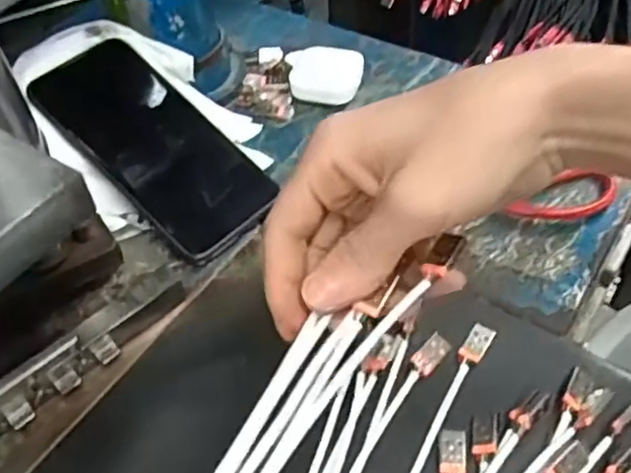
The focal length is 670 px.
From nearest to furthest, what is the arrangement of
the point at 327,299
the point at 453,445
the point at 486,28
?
the point at 327,299
the point at 453,445
the point at 486,28

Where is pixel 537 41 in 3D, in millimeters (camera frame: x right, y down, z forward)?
(201, -177, 610)

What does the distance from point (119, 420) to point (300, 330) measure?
0.14 metres

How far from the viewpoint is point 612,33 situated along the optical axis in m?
0.60

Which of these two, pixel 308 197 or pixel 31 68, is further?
pixel 31 68

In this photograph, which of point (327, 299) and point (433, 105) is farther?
point (327, 299)

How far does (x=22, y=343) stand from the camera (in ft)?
1.22

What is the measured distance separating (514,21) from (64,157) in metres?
0.45

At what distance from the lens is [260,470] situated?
0.25 metres

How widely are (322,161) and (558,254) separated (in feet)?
0.62

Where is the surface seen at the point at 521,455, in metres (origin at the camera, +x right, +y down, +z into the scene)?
(0.094, 0.099, 0.306)

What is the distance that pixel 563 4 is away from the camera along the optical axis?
2.061 ft

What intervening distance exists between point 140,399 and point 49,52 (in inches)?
9.24

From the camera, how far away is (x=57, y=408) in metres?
0.35

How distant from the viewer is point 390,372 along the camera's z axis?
1.112 feet

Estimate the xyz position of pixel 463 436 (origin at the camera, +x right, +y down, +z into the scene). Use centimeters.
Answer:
(6.9, 9.4, 31.6)

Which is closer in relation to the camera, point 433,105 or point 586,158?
point 433,105

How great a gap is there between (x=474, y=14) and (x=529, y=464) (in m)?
0.51

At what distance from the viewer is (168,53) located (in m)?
0.46

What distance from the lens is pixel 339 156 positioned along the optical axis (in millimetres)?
262

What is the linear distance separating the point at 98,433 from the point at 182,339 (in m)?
0.07

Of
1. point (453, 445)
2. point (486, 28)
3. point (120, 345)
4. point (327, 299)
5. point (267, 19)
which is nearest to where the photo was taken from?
point (327, 299)

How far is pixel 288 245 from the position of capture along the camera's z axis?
27.5 cm
